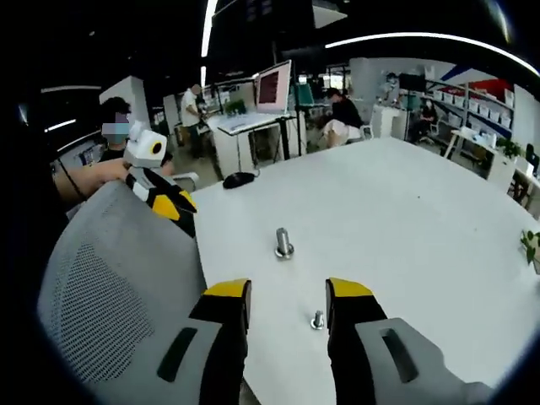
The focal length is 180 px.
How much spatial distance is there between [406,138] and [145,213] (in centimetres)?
486.4

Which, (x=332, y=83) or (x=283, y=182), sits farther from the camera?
(x=332, y=83)

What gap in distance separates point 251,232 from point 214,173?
267.5 centimetres

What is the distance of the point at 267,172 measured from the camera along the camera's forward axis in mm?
664

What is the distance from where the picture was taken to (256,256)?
1.129 ft

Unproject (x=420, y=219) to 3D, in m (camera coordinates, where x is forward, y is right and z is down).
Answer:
(0.355, 0.359, 0.045)

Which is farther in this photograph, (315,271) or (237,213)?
(237,213)

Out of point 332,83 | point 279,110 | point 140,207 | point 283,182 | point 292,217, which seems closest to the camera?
point 140,207

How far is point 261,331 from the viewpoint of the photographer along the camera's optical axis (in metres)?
0.215

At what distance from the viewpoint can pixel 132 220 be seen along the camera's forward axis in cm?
23.3

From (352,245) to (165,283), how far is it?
351 mm

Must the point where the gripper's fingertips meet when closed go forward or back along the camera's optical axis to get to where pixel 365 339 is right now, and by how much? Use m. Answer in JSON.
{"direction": "back", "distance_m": 0.084}

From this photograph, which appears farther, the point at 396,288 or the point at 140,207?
the point at 140,207

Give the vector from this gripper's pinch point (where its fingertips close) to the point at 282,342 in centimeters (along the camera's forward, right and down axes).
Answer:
(7.1, -0.9, 14.5)

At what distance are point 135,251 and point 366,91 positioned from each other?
5043 mm

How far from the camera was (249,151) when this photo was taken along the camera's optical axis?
7.267 ft

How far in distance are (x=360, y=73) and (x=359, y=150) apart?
4400 mm

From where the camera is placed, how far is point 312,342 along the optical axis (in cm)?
19.2

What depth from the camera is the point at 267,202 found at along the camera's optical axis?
1.621 feet

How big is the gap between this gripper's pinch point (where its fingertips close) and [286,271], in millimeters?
193

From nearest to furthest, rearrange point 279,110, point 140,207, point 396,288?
1. point 396,288
2. point 140,207
3. point 279,110

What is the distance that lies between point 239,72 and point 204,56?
39.54 inches

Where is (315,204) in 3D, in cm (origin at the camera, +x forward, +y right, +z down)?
(46.4, 9.1, 0.6)

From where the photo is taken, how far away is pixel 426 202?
0.404 meters

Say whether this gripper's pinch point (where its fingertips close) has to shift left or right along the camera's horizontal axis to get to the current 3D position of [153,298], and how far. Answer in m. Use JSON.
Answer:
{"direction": "left", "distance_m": 0.194}

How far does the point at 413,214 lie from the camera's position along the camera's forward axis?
376mm

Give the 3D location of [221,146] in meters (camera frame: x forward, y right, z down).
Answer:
(2.106, -0.748, -0.707)
